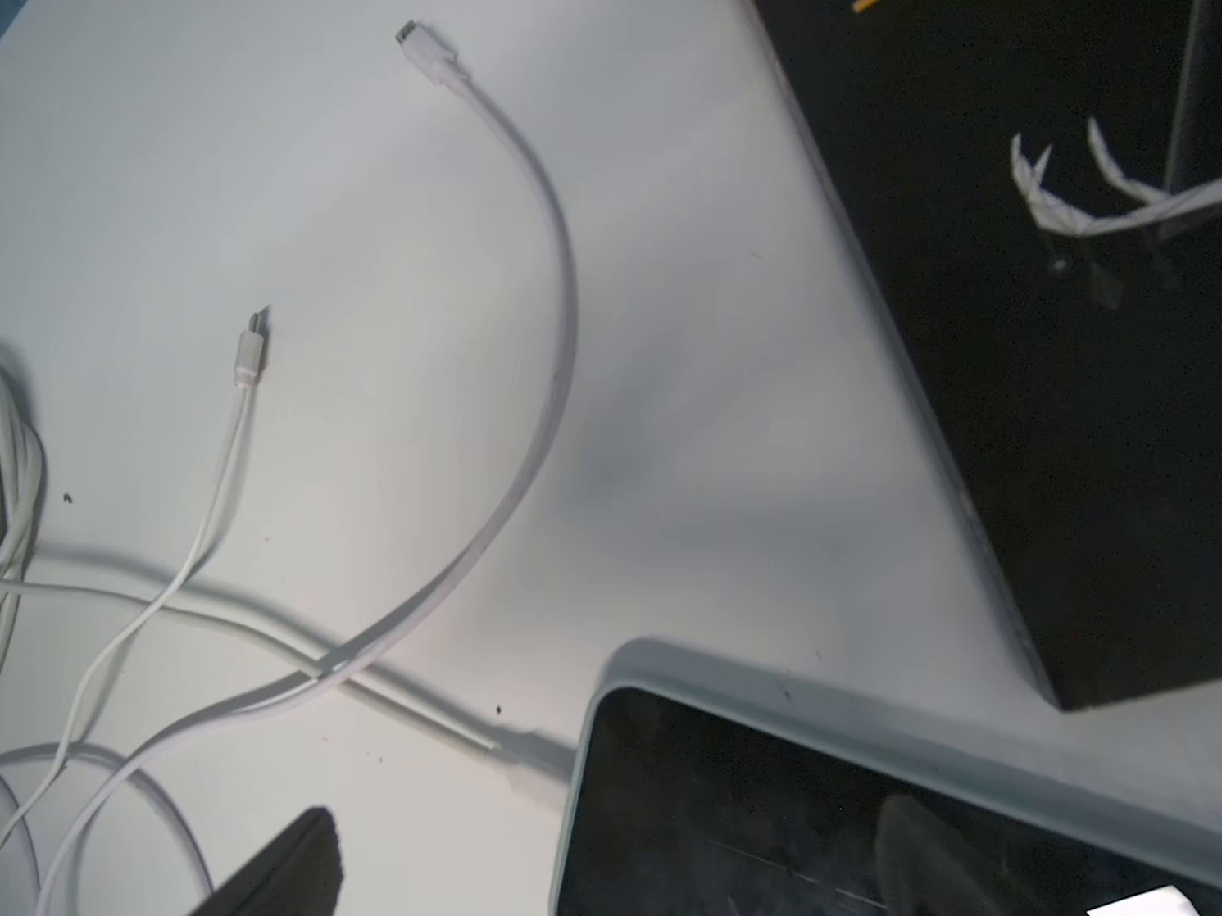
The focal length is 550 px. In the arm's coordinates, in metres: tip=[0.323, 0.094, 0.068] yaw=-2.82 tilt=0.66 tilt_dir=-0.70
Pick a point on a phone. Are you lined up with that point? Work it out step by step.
Phone: pixel (735, 809)
Where the gripper would land if lowered straight down: (671, 733)
Offset right in the image ≈ 0.017 m
Offset up in the image ≈ -0.016 m
Image right, in the arm's axes = (cos(yaw), sin(yaw)) = (cos(-2.82), sin(-2.82)) = (-0.949, -0.316)
Image up, in the arm's axes = (-sin(yaw), cos(yaw)) = (0.316, -0.949)
Move = offset right × image right + offset up × image up = 0.017 × (-0.949, -0.316) + (-0.016) × (0.316, -0.949) = (-0.021, 0.010) m
Target = tip + move = (0.323, 0.094) + (-0.021, 0.010) = (0.302, 0.104) m
Length of the move = √((-0.021)² + 0.010²) = 0.023 m
Lined up (within 0.02 m)? 0.023 ≥ 0.02, so no
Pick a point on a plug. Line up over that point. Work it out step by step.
Plug: pixel (530, 756)
Where the gripper would land if lowered straight down: (671, 733)
Offset right in the image ≈ -0.043 m
Offset up in the image ≈ -0.013 m
Image right, in the arm's axes = (cos(yaw), sin(yaw)) = (cos(-2.82), sin(-2.82)) = (-0.949, -0.316)
Image up, in the arm's axes = (-sin(yaw), cos(yaw)) = (0.316, -0.949)
Move = offset right × image right + offset up × image up = -0.043 × (-0.949, -0.316) + (-0.013) × (0.316, -0.949) = (0.037, 0.026) m
Target = tip + move = (0.323, 0.094) + (0.037, 0.026) = (0.360, 0.120) m
Length of the move = √(0.037² + 0.026²) = 0.045 m
Lined up before moving (within 0.02 m)? 0.045 ≥ 0.02, so no
